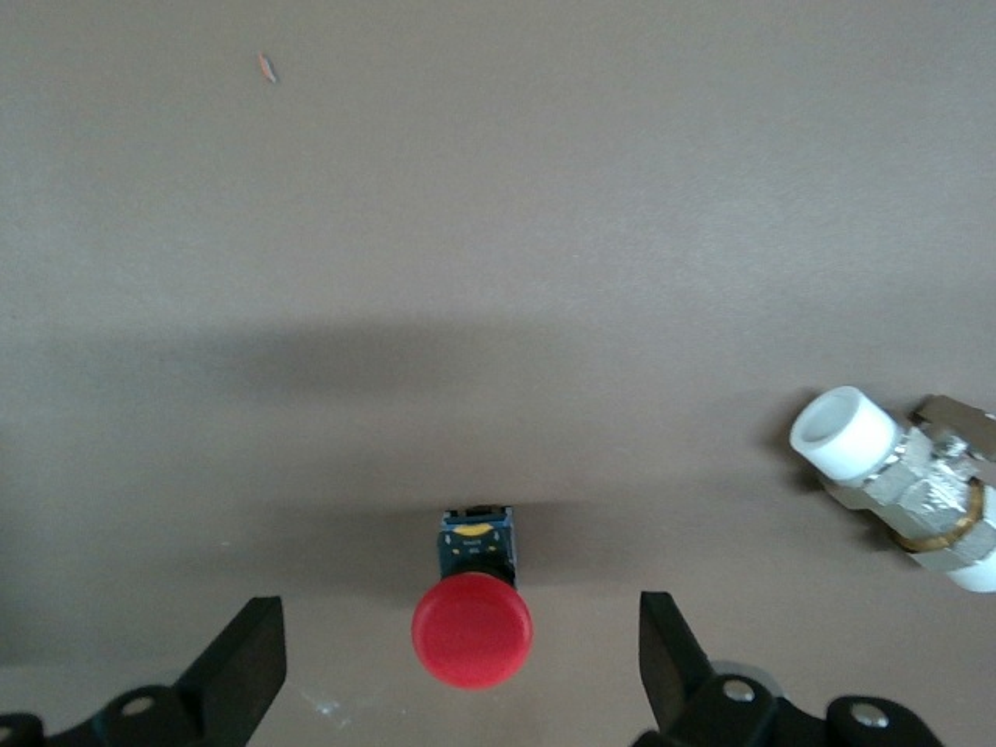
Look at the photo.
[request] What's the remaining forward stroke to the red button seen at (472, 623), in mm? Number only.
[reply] 28
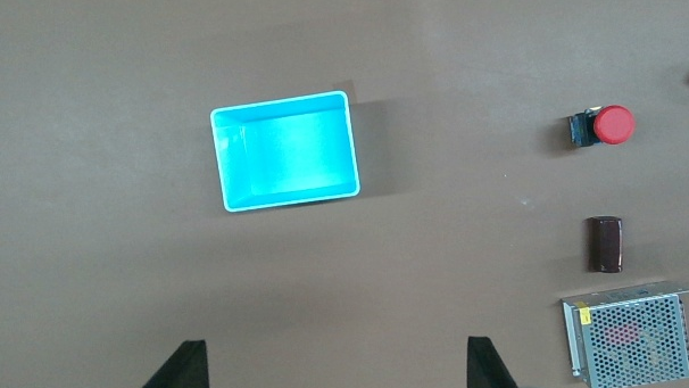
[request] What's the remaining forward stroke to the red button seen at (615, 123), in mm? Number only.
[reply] 277
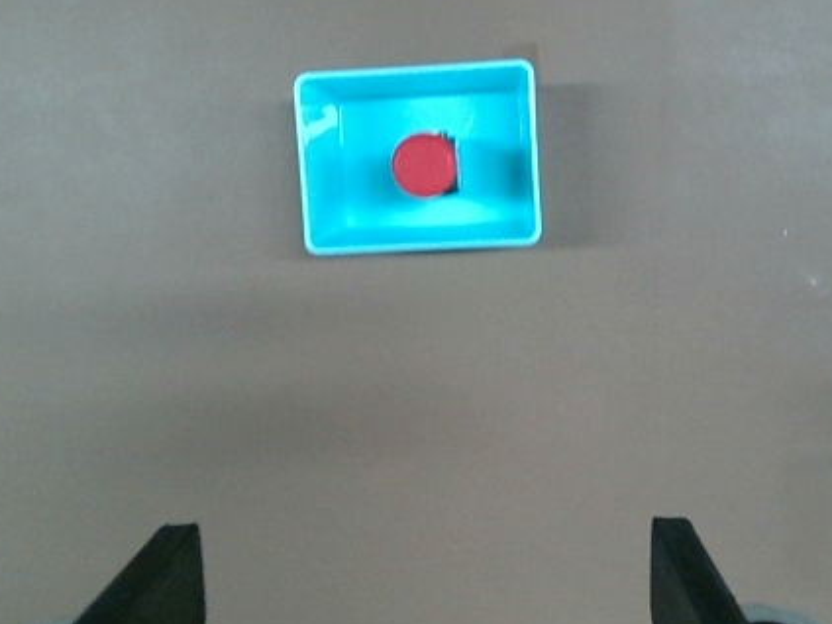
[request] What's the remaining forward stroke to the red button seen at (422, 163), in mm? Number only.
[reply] 291
